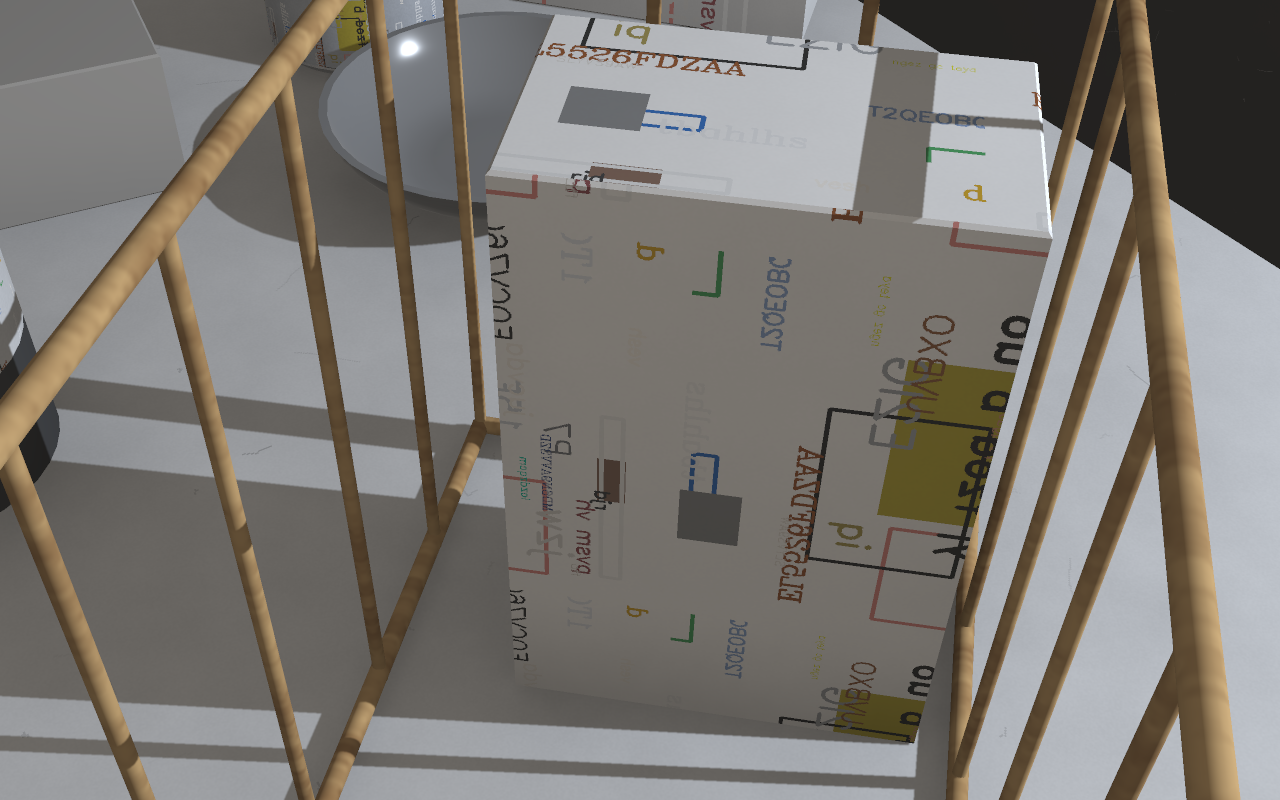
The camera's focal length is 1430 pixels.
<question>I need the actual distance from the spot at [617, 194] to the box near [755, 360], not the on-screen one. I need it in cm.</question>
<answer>4.4cm</answer>
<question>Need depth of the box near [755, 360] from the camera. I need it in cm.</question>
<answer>27.3cm</answer>
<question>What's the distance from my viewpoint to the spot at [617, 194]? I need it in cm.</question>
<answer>25.2cm</answer>
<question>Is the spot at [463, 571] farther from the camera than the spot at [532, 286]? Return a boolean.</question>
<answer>true</answer>
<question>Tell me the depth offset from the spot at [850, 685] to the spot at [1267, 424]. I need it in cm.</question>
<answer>9.9cm</answer>
